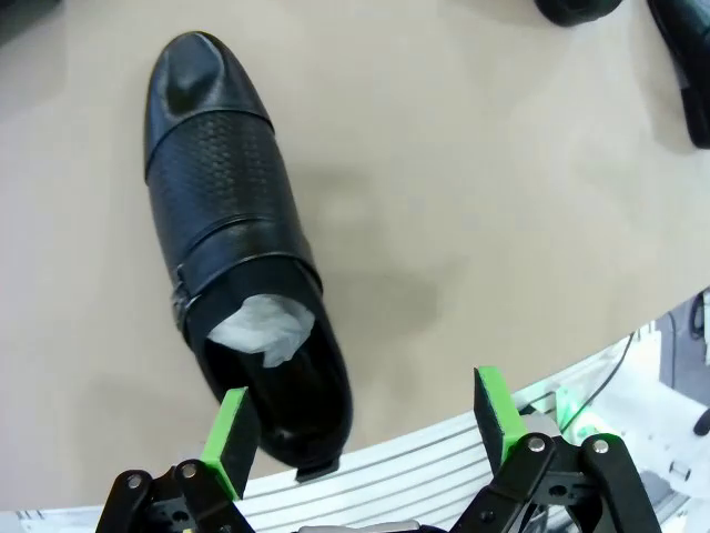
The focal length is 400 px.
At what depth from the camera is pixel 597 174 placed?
314mm

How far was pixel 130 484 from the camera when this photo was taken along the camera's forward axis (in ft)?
0.274

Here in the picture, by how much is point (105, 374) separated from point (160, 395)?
45 mm

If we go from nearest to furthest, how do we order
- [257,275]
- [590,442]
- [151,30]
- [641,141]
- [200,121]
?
[590,442]
[257,275]
[200,121]
[151,30]
[641,141]

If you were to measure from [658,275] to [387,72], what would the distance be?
1.144 ft

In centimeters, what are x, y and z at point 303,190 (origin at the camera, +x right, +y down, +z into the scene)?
(-3.6, -5.5, 26.4)

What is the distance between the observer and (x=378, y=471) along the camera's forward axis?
0.463 metres

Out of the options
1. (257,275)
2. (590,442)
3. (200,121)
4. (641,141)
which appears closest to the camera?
(590,442)

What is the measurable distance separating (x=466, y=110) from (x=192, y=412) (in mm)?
305

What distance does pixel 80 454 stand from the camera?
25.5cm

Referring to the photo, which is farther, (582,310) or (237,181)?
(582,310)

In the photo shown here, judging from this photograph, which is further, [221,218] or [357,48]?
[357,48]

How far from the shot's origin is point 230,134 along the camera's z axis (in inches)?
7.91

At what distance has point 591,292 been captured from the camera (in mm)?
330

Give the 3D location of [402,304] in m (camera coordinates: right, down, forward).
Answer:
(0.033, 0.024, 0.291)

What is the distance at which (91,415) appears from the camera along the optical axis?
0.253 meters

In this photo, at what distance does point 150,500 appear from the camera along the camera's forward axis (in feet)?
0.274

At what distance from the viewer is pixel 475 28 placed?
27.1cm

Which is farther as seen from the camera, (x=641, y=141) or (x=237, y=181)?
(x=641, y=141)

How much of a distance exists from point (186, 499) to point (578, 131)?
370 mm

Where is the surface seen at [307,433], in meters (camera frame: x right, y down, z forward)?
(-0.028, 0.093, 0.219)

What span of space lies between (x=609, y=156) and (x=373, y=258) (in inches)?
9.72

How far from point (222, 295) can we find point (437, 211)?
170mm
